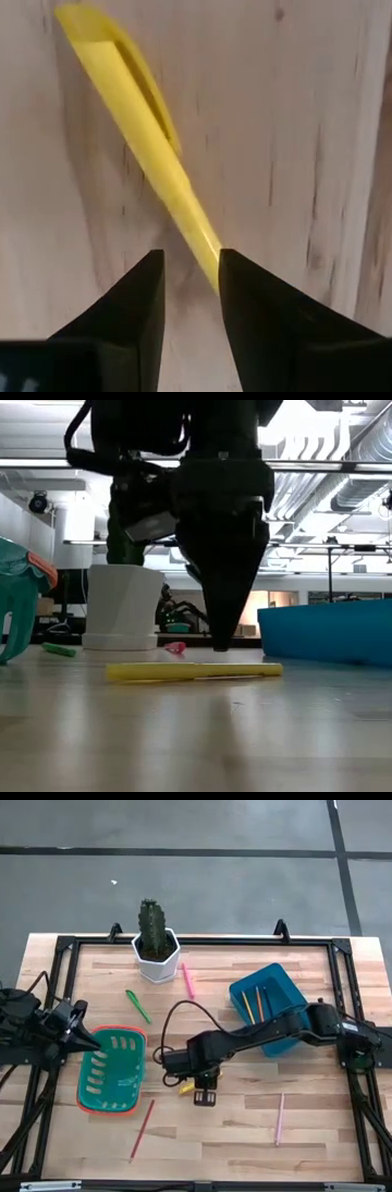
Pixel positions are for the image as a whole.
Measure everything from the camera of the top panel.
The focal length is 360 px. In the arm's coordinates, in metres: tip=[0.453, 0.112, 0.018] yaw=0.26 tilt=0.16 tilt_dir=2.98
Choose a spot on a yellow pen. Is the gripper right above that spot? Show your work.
Yellow pen: at (136, 112)
Where the gripper would land: (199, 246)
Gap right in the picture: about -0.019 m
Gap up in the picture: about 0.043 m
Picture right, in the arm's axes = (cos(yaw), sin(yaw)) = (cos(0.26), sin(0.26)) = (0.966, 0.257)
Picture up, in the arm's axes = (-sin(yaw), cos(yaw)) = (-0.257, 0.966)
Move = gap right * picture right + gap up * picture up = -0.019 * (0.966, 0.257) + 0.043 * (-0.257, 0.966) = (-0.029, 0.037) m
Goal = tip + move = (0.453, 0.112) + (-0.029, 0.037) = (0.424, 0.149) m
Length of the move = sqrt((-0.029)^2 + 0.037^2) = 0.047 m
Lined up (within 0.02 m)? 0.047 >= 0.02, so no
